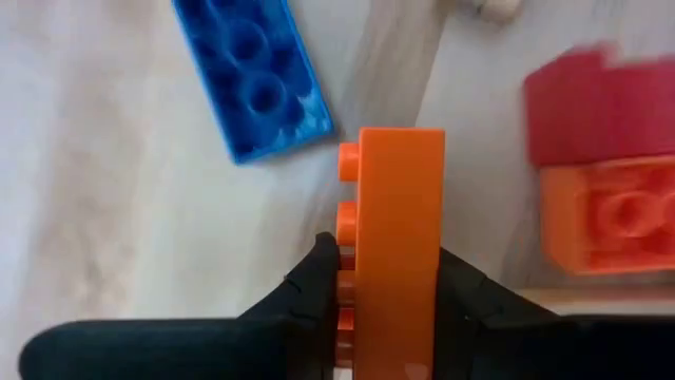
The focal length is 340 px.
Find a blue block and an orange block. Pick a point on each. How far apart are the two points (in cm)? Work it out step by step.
Blue block: at (254, 67), depth ≈ 10.1 cm
Orange block: at (608, 200), depth ≈ 9.3 cm
Difference in the image plane ≈ 10.7 cm
Depth difference = 10.1 - 9.3 = 0.8 cm
Straight-line distance = √(difference in the image plane² + depth difference²) = √(10.7² + 0.8²) = 10.7 cm
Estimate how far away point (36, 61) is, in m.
0.126
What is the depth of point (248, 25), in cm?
10.0
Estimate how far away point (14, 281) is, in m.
0.131
